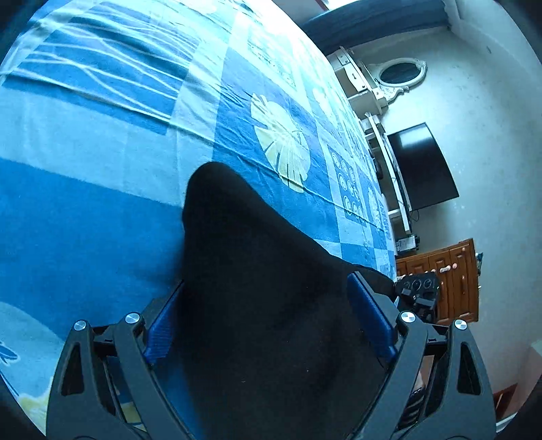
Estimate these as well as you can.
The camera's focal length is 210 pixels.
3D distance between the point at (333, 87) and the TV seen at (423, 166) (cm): 134
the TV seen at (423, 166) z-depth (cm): 150
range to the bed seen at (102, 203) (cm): 8
